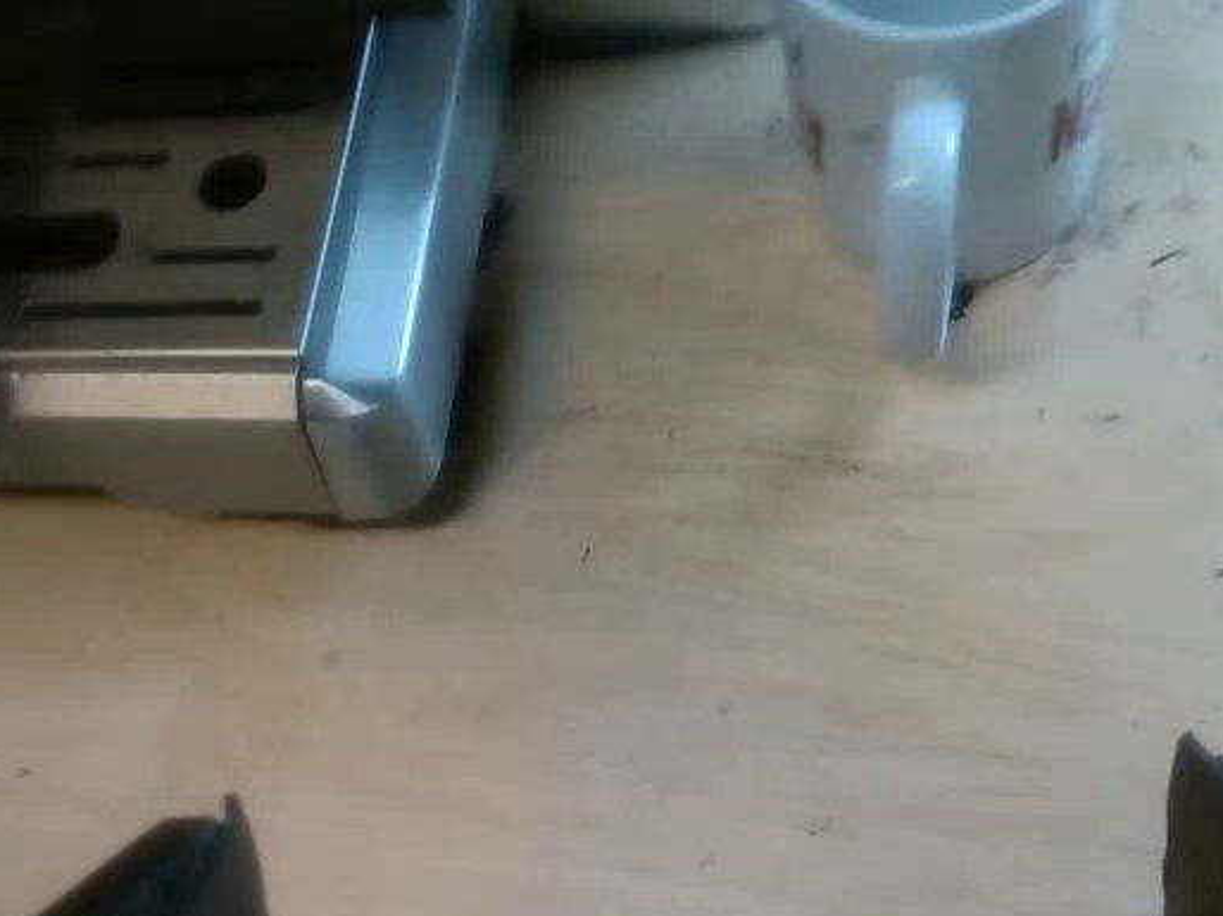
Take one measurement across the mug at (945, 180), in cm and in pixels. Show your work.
Physical size ≈ 7.4 cm
Endpoints: (819, 180), (1093, 180)
Size in pixels = 1093 - 819 = 274 px
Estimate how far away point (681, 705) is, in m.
0.36
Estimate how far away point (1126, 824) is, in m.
0.34
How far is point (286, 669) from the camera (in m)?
0.39
